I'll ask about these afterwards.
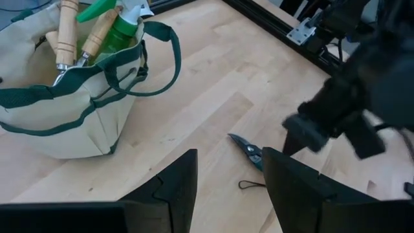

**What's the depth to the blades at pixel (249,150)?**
~38.1 centimeters

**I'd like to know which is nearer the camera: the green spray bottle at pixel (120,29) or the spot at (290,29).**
the green spray bottle at pixel (120,29)

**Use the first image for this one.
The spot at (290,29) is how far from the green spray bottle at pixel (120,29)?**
~55.3 centimeters

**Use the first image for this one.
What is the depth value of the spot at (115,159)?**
~32.4 centimeters

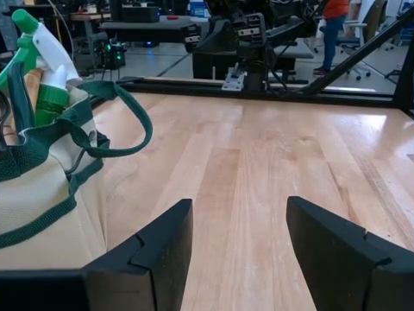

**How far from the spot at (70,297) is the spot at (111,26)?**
~120.1 centimeters

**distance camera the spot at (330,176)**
~40.6 centimeters

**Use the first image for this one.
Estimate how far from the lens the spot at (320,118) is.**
~25.6 centimeters

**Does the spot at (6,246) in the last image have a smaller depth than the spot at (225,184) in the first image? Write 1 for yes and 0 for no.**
1

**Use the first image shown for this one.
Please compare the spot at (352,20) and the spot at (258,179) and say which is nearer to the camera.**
the spot at (258,179)

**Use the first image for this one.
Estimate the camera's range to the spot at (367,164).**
~45.5 centimeters

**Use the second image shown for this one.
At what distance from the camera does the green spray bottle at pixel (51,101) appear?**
~28.0 centimeters

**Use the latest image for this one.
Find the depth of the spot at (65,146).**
~21.4 centimeters

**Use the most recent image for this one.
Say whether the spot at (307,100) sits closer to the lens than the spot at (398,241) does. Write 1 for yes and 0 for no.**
0

